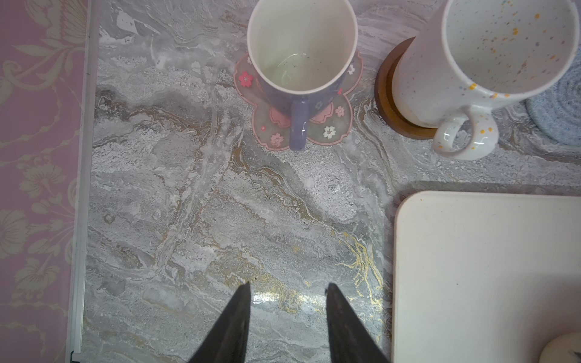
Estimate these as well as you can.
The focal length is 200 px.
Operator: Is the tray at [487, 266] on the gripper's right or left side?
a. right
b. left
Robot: a
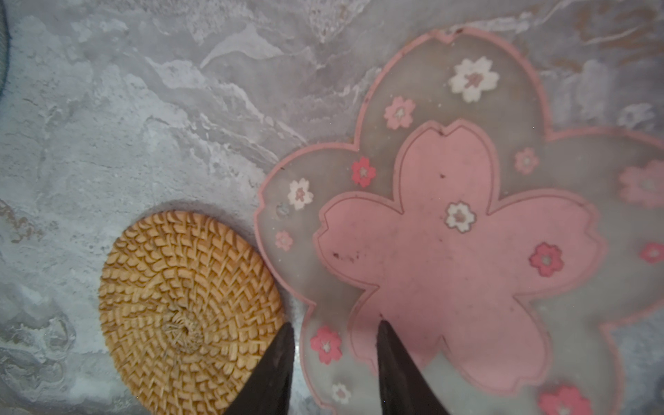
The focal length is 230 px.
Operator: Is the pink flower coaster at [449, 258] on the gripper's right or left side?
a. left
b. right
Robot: b
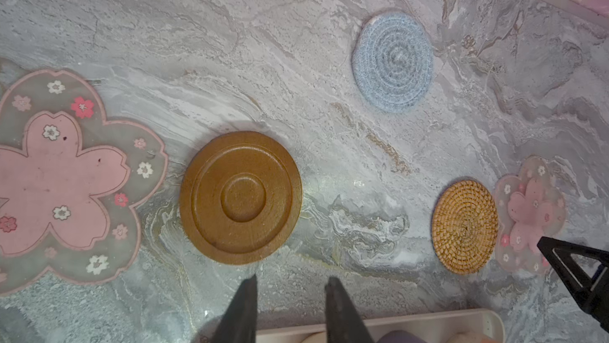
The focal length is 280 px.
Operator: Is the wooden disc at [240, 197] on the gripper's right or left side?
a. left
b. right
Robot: a
